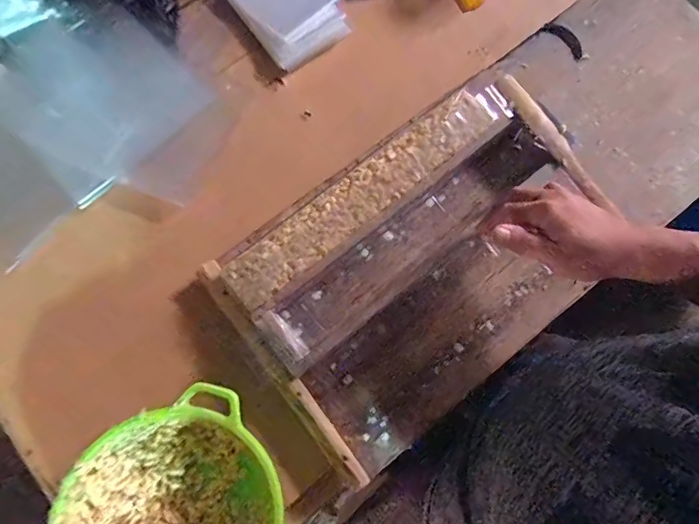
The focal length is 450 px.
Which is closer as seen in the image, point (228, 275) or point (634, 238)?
point (634, 238)

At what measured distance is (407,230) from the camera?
0.55 metres

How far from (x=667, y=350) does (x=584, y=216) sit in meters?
0.14

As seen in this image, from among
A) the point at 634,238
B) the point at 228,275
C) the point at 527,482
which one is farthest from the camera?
the point at 228,275

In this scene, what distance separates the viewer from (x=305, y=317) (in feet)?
1.78

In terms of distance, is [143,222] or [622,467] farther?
[143,222]

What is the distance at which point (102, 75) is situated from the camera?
626 millimetres

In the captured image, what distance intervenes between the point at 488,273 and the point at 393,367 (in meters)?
0.16

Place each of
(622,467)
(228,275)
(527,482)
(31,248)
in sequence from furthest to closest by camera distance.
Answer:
(31,248)
(228,275)
(527,482)
(622,467)

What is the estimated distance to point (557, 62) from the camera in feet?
1.90

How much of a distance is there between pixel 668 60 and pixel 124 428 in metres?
0.78

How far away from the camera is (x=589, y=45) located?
0.57 metres

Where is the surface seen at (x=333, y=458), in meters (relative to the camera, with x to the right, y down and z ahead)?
(-0.016, 0.215, 0.492)

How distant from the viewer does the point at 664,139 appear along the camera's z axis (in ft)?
1.80

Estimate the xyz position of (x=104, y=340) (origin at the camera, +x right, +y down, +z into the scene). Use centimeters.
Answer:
(-29.8, 9.6, 57.7)

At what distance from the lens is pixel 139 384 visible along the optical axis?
587 mm

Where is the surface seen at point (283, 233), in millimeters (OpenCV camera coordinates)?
(-75, -33, 528)

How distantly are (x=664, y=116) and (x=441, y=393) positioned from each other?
1.499ft

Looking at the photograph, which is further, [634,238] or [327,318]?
[327,318]

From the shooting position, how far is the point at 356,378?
52.1 centimetres

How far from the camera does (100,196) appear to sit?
0.60 meters

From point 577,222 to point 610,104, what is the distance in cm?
27.4

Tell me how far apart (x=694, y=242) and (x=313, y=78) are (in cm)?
50.8
